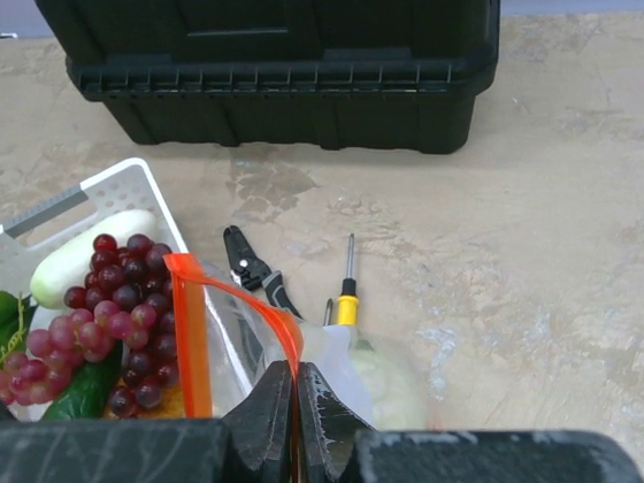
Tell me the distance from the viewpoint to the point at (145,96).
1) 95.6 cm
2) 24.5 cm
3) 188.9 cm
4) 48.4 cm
4)
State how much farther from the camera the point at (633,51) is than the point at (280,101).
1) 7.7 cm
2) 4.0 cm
1)
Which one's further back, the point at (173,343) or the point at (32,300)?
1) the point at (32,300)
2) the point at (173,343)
1)
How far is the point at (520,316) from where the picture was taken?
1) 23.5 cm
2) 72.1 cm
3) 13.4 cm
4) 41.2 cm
4)
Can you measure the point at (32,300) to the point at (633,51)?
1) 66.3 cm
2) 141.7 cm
1)
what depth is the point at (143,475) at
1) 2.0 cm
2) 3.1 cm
2)
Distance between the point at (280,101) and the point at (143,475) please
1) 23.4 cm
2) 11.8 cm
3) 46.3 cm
3)
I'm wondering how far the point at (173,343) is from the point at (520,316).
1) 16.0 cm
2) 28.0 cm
2)
